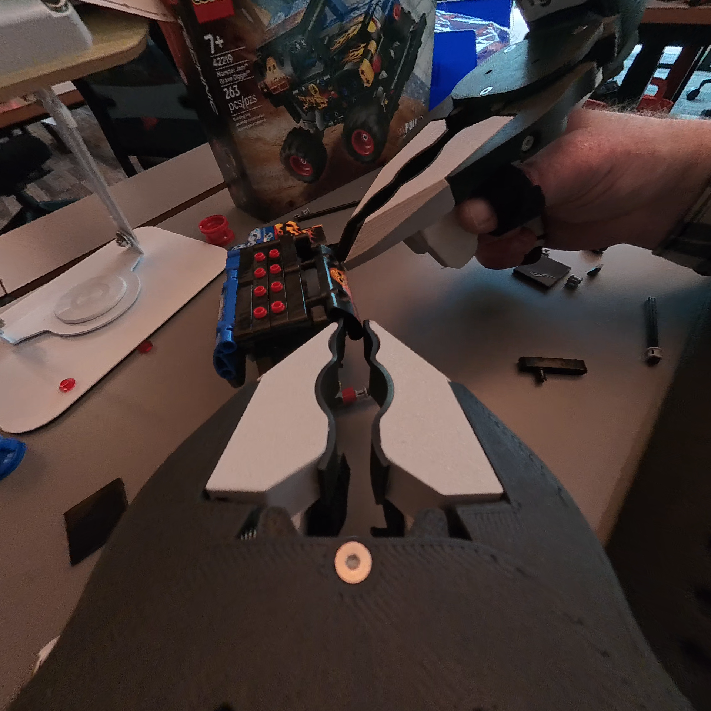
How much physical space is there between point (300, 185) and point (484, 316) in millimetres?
254

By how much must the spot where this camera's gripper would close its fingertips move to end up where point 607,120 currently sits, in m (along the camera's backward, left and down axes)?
(-0.002, -0.130, -0.106)

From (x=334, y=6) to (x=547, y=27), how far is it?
0.207 metres

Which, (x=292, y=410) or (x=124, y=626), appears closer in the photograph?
(x=124, y=626)

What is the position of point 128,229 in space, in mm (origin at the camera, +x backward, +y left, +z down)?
(-296, 225, -125)

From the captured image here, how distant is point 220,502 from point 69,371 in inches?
10.56

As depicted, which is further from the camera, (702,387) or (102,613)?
(702,387)

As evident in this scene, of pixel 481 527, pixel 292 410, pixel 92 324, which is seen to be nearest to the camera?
pixel 481 527

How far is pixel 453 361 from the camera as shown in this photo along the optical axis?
8.31 inches

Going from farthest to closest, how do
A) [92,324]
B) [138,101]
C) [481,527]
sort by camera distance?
[138,101] → [92,324] → [481,527]

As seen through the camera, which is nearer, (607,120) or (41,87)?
(607,120)

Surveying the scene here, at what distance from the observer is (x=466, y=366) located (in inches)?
8.20

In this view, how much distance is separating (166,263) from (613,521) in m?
0.405

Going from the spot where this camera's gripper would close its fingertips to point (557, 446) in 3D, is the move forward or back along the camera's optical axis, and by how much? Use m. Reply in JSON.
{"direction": "forward", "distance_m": 0.020}

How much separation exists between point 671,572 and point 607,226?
0.184 m

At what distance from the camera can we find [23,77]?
17.2 centimetres

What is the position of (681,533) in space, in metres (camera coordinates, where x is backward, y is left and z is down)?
(-0.128, -0.140, 0.076)

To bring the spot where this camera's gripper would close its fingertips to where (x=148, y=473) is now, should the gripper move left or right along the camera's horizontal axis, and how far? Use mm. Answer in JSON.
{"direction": "left", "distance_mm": 130}

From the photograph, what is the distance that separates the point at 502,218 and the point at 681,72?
2465 mm

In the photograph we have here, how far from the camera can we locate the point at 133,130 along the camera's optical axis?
953mm

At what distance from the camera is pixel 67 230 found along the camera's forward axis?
0.384 meters

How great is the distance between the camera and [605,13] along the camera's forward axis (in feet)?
0.451

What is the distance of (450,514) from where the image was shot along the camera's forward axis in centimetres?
6.1

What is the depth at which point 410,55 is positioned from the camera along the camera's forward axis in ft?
1.074

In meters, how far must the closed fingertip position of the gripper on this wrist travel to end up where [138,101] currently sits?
1.212

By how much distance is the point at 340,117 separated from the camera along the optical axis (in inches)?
12.59

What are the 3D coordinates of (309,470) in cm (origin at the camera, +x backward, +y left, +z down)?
(-6.8, 1.1, 2.6)
